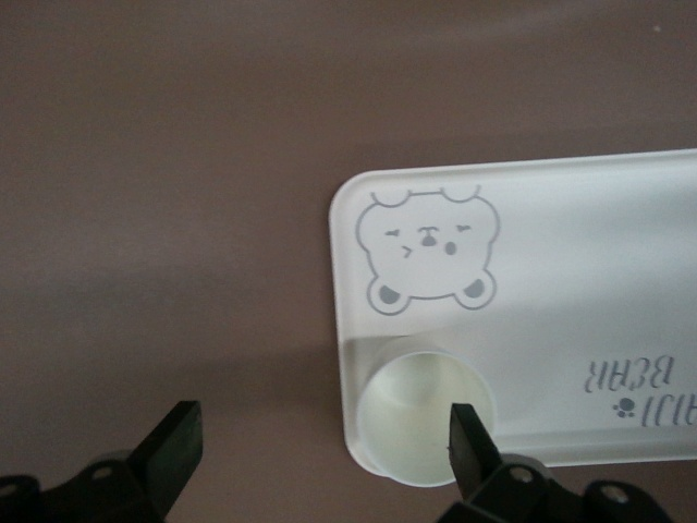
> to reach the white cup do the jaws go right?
Yes
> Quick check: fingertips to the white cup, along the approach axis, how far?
14.4 cm
